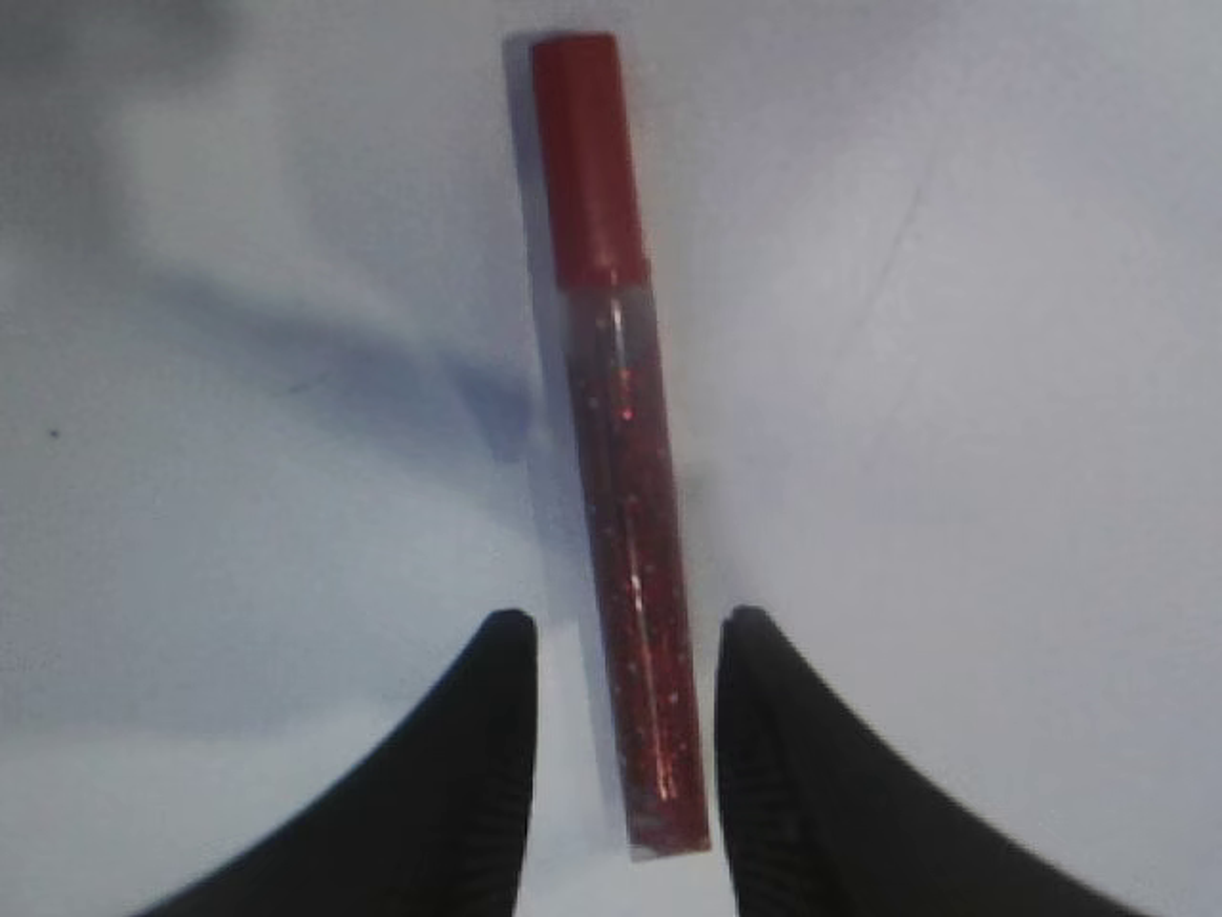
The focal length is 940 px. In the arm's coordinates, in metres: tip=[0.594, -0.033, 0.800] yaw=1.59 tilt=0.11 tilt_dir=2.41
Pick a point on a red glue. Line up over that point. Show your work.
Red glue: at (617, 440)
Spot straight below the gripper: (615, 591)
Error right in the image ≈ -0.001 m
Error up in the image ≈ 0.024 m
Image right, in the arm's axes = (cos(yaw), sin(yaw)) = (cos(1.59), sin(1.59)) = (-0.019, 1.000)
Image up, in the arm's axes = (-sin(yaw), cos(yaw)) = (-1.000, -0.019)
Move = error right * image right + error up * image up = -0.001 * (-0.019, 1.000) + 0.024 * (-1.000, -0.019) = (-0.024, -0.001) m
New position = tip + move = (0.594, -0.033) + (-0.024, -0.001) = (0.570, -0.034) m
Length of the move = sqrt((-0.024)^2 + (-0.001)^2) = 0.024 m
Lined up already (within 0.02 m)? 0.024 >= 0.02, so no
